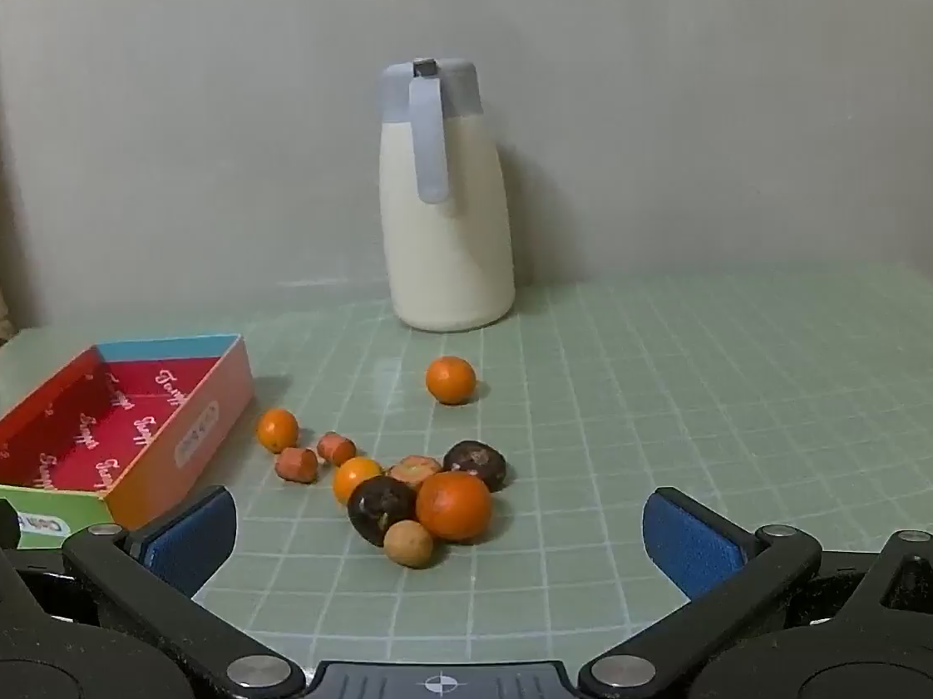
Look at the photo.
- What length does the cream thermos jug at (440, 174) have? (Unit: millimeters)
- 263mm
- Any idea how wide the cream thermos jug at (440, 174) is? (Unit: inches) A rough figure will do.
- 5in
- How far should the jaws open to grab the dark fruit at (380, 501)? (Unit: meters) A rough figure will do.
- 0.04m
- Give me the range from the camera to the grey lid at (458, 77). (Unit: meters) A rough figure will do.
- 0.55m
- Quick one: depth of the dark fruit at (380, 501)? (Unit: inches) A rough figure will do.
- 13in
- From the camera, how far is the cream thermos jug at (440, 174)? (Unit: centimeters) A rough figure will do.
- 52cm
